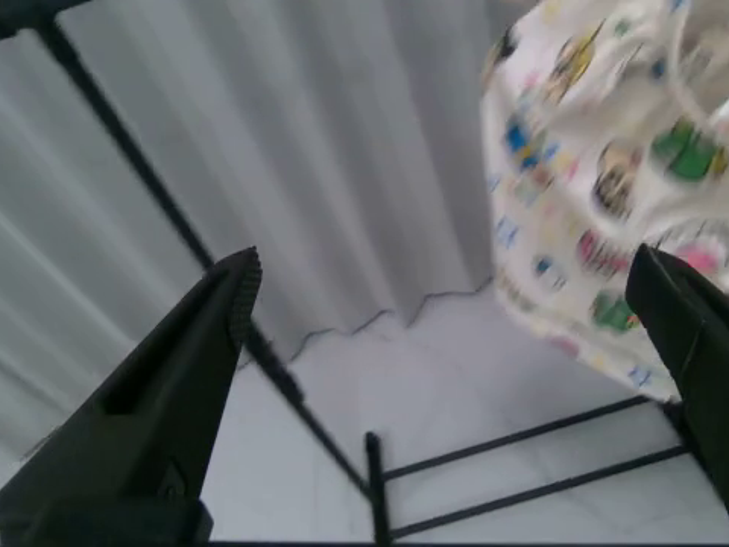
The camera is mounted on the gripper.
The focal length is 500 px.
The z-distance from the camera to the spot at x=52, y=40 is 20.3 inches.
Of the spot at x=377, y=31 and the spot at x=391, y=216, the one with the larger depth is the spot at x=391, y=216.
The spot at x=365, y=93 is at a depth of 47.6 inches.
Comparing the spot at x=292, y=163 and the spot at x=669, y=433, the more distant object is the spot at x=292, y=163.
